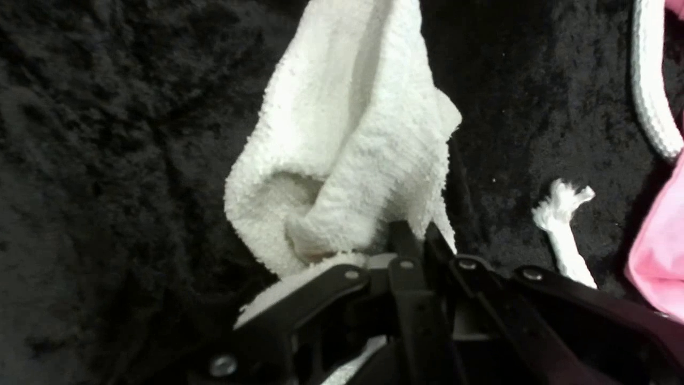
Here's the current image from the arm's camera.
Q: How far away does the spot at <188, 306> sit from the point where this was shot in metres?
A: around 0.164 m
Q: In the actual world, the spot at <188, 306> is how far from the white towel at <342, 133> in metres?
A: around 0.096 m
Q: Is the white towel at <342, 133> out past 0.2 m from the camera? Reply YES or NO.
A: NO
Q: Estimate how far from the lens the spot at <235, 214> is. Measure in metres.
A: around 0.153 m
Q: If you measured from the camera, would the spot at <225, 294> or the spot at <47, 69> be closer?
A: the spot at <47, 69>
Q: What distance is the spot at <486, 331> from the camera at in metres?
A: around 0.099 m
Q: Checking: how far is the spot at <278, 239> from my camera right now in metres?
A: around 0.160 m
